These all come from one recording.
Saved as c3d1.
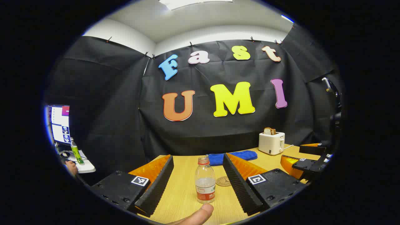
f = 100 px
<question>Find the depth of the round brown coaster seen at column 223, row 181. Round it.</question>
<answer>Estimated at 32 centimetres.</answer>
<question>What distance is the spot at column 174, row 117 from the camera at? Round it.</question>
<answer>78 centimetres or so.</answer>
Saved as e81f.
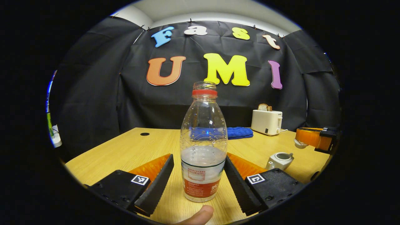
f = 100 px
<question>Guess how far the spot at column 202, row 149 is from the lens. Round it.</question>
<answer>That's 10 centimetres.</answer>
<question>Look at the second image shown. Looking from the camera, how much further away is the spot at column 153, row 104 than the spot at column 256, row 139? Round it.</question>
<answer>Looks like 17 centimetres.</answer>
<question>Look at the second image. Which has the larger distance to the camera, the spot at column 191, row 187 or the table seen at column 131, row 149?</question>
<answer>My answer is the table seen at column 131, row 149.</answer>
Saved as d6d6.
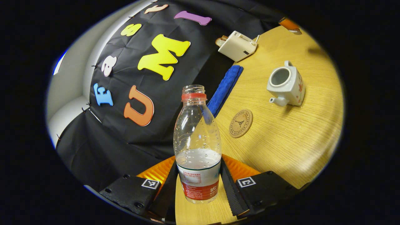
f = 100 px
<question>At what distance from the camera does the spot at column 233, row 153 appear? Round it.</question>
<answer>Close to 23 centimetres.</answer>
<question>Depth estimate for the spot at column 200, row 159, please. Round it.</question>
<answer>The camera is 9 centimetres from the spot at column 200, row 159.</answer>
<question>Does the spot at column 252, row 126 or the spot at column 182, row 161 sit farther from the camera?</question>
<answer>Farther: the spot at column 252, row 126</answer>
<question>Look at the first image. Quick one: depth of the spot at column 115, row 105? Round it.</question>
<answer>The spot at column 115, row 105 sits about 56 centimetres away.</answer>
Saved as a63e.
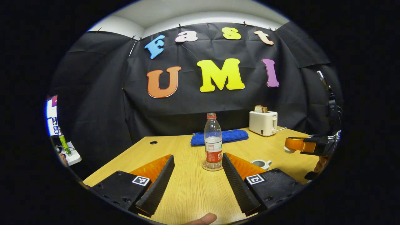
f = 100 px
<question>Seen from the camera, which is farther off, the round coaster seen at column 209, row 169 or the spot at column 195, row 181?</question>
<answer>The round coaster seen at column 209, row 169.</answer>
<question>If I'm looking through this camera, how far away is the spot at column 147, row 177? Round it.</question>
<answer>Roughly 8 centimetres.</answer>
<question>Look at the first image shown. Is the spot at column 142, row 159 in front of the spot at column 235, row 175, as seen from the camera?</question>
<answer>No.</answer>
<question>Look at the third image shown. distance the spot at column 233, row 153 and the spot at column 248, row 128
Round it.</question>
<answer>Roughly 8 centimetres in a straight line.</answer>
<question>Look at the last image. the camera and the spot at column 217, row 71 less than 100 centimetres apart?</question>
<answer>Yes.</answer>
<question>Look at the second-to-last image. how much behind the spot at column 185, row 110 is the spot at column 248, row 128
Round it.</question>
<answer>About 13 centimetres.</answer>
